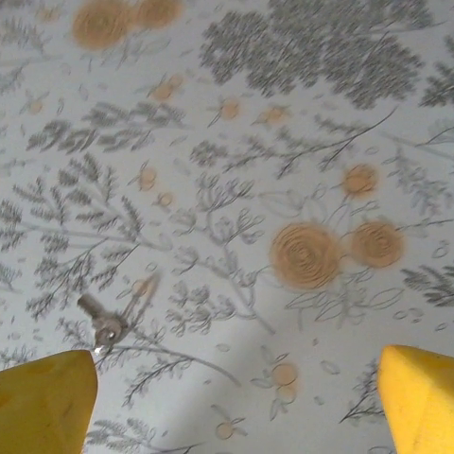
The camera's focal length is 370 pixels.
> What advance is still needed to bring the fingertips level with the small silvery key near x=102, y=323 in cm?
9.9 centimeters
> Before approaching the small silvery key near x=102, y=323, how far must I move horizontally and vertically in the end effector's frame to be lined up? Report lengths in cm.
left by 7.5 centimeters / down by 6.8 centimeters
